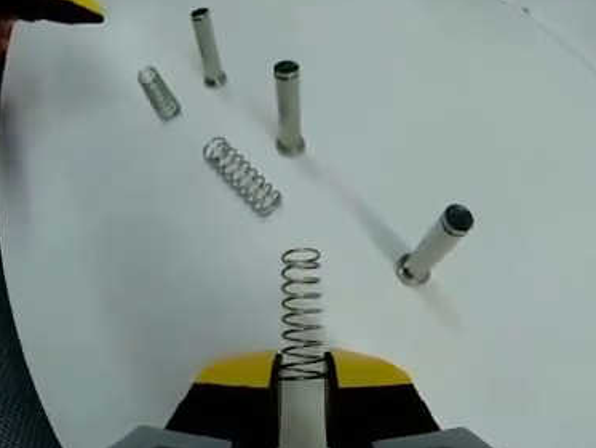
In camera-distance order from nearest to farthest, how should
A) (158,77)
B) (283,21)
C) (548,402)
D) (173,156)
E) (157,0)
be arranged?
(548,402), (173,156), (158,77), (283,21), (157,0)

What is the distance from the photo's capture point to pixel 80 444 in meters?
0.12

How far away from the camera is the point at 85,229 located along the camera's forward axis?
17.1 cm

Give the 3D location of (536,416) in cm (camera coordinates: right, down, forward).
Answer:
(12.0, 9.9, 11.9)

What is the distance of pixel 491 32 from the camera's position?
0.867 feet

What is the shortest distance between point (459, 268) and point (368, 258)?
48mm

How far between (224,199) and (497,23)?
345 mm

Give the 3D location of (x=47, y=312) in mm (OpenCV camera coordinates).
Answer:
(-141, 52, 149)

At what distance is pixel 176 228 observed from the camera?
171 millimetres

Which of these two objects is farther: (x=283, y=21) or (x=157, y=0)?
(x=157, y=0)

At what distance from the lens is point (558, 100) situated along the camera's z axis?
221mm

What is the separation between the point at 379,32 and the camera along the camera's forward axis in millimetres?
251

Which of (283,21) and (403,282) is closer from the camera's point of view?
(403,282)

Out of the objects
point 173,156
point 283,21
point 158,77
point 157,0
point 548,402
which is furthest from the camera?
point 157,0

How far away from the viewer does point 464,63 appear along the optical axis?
0.772 feet

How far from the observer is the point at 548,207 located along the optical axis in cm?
17.3

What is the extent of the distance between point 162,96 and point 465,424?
265mm

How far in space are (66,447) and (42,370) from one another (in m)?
0.04

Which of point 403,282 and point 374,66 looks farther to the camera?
point 374,66

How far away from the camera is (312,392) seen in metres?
0.13

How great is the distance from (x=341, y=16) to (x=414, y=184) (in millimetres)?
186

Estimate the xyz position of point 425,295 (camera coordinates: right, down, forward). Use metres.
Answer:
(0.061, 0.034, 0.152)

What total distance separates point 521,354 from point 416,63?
8.45 inches
